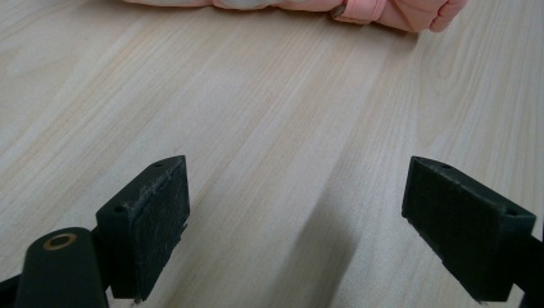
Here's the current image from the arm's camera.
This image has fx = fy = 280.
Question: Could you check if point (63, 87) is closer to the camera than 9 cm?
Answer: no

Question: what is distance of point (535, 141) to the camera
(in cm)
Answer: 15.8 cm.

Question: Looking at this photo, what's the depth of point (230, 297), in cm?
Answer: It's roughly 10.1 cm from the lens.

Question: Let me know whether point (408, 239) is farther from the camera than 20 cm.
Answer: no

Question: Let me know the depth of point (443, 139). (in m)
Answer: Looks like 0.147 m.

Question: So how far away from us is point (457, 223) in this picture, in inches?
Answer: Around 2.9 in.

